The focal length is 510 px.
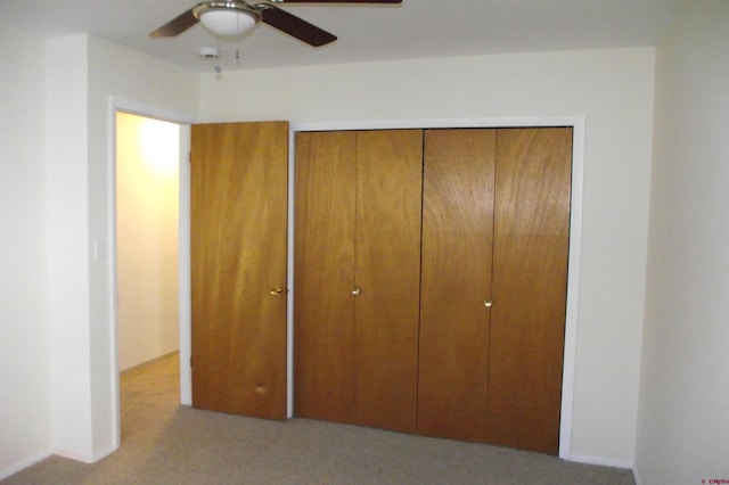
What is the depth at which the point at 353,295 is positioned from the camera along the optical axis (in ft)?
11.3

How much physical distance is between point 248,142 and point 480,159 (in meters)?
1.54

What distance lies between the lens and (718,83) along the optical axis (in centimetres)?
175

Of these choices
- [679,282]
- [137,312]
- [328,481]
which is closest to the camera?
[679,282]

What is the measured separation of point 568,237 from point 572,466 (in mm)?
1358

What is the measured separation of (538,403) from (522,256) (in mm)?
916

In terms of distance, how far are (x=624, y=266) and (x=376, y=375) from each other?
5.53 ft

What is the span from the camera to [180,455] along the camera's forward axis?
120 inches

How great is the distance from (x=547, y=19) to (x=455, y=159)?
0.97m

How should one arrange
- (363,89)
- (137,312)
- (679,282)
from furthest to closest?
(137,312), (363,89), (679,282)

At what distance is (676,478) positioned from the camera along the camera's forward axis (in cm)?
208

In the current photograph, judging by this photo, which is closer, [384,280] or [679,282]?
[679,282]

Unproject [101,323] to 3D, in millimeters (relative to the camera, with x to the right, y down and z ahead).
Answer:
(-1538, 477, 2975)

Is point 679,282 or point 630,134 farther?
point 630,134

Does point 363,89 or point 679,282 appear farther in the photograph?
point 363,89

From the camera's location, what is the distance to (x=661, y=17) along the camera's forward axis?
2.42m

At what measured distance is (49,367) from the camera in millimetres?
3008

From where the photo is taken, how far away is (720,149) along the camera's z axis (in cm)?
172

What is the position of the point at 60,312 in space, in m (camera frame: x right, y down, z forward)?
(-1.78, 0.41, 2.97)

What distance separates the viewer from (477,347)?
3.22m

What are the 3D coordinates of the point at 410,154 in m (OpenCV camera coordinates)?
(0.30, -0.57, 3.28)

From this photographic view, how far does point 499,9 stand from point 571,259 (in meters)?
1.48

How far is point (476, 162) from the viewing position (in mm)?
3172
